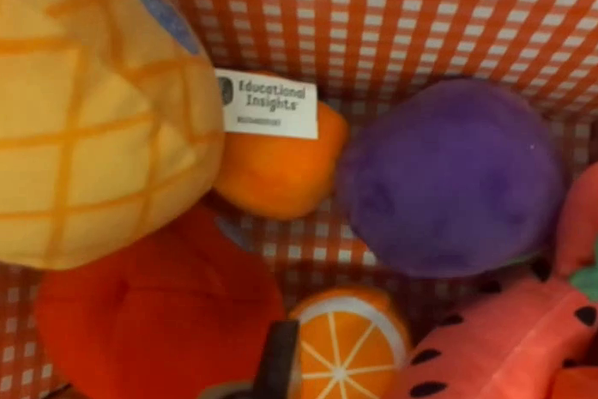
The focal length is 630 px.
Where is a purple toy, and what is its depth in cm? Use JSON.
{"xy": [450, 188], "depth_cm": 20.1}
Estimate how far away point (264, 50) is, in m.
0.224
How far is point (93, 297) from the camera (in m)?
0.187
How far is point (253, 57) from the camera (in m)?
0.231
